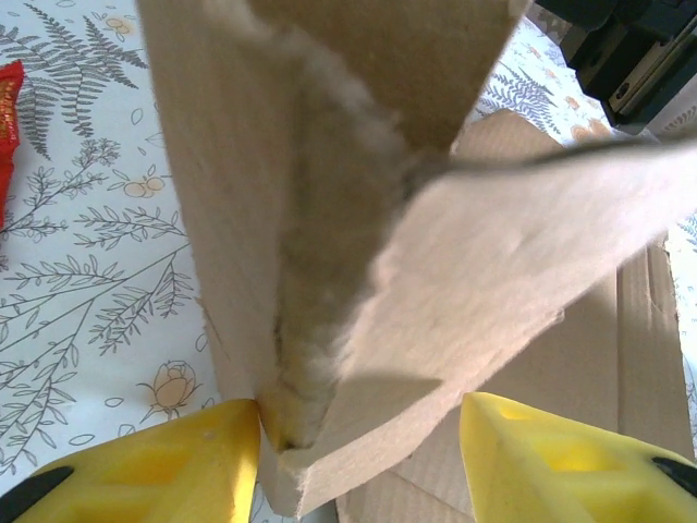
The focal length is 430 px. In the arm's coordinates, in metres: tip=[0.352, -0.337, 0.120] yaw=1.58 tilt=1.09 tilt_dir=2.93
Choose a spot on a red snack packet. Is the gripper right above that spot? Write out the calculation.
Red snack packet: pixel (11, 141)
Spot straight below the gripper: (267, 476)
Error right in the picture ~ -0.129 m
Error up in the picture ~ 0.121 m
Picture right, in the arm's axes = (cos(yaw), sin(yaw)) = (cos(1.58), sin(1.58)) = (-0.009, 1.000)
Picture up, in the arm's axes = (-sin(yaw), cos(yaw)) = (-1.000, -0.009)
Move = error right * picture right + error up * picture up = -0.129 * (-0.009, 1.000) + 0.121 * (-1.000, -0.009) = (-0.120, -0.130) m
New position = tip + move = (0.352, -0.337) + (-0.120, -0.130) = (0.232, -0.467) m
Length of the move = sqrt((-0.120)**2 + (-0.130)**2) = 0.177 m
Lined up (within 0.02 m)? 0.177 >= 0.02, so no
